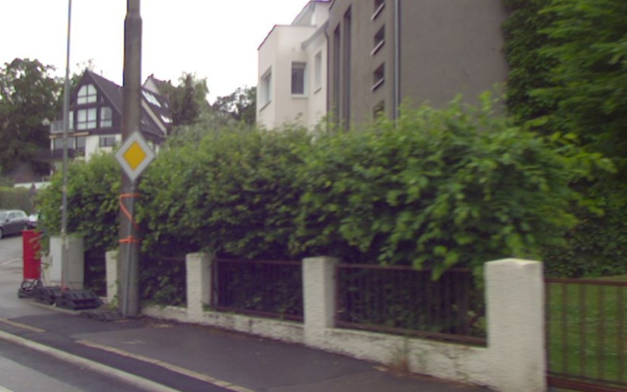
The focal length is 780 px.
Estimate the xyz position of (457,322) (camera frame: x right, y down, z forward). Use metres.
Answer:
(1.45, 1.28, 8.44)

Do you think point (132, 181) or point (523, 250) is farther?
point (132, 181)

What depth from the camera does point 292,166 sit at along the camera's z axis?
380 inches

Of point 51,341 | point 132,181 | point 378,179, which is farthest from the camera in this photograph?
point 132,181

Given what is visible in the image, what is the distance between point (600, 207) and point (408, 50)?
9.47 meters

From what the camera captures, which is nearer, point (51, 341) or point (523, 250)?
point (523, 250)

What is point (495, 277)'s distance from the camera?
24.4 ft

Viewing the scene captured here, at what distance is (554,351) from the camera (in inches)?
295

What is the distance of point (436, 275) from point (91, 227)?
6.50 m

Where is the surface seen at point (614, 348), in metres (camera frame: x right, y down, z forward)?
(3.65, 1.84, 10.46)

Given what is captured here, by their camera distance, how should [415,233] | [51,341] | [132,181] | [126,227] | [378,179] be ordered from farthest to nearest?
[126,227], [132,181], [51,341], [378,179], [415,233]

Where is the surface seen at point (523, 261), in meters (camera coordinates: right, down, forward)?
(1.80, 0.57, 7.28)

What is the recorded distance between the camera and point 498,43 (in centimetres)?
1749

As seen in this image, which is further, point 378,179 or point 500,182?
point 378,179

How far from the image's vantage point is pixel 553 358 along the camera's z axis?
293 inches

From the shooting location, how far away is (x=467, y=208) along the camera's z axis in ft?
25.4

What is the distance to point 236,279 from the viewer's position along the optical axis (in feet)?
36.5

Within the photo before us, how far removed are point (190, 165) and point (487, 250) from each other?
5.17 meters

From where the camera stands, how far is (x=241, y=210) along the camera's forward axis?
9.95m

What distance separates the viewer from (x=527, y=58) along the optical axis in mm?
17140

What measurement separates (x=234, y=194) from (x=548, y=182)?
12.9 ft

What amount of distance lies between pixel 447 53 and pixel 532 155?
31.5ft

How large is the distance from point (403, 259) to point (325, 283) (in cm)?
101
